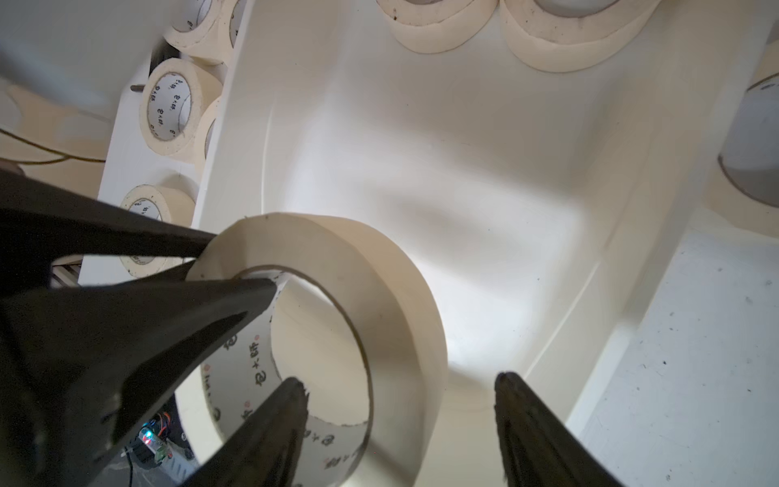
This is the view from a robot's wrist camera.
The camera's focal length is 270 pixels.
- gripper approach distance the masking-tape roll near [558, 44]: 18.1 cm.
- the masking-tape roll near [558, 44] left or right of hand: Right.
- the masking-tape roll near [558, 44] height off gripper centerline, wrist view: 11.8 cm up.
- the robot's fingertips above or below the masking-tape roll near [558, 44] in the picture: Below.
